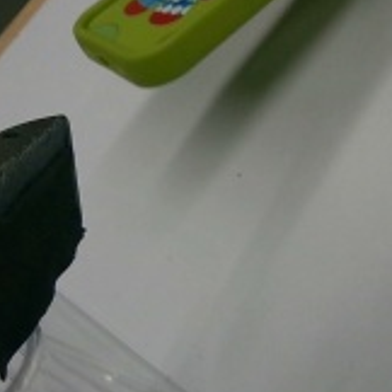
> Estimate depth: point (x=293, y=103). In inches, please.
8.9
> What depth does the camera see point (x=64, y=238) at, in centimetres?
9.8
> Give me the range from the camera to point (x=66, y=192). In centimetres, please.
9.9
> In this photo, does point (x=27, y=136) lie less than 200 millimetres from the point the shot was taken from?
Yep.
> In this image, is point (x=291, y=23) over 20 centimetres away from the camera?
Yep.
